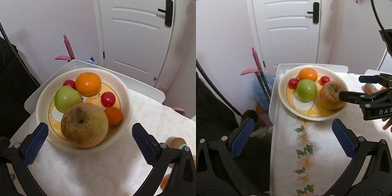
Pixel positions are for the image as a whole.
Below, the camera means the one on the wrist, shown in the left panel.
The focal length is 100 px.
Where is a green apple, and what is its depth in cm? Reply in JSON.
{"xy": [66, 101], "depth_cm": 17.5}
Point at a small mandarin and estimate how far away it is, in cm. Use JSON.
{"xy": [113, 115], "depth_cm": 16.1}
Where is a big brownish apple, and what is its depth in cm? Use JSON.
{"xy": [85, 125], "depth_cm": 12.5}
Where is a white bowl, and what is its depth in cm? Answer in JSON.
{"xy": [126, 95], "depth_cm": 18.8}
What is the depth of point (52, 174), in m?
0.135
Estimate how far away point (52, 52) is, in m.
0.685
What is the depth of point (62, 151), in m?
0.164
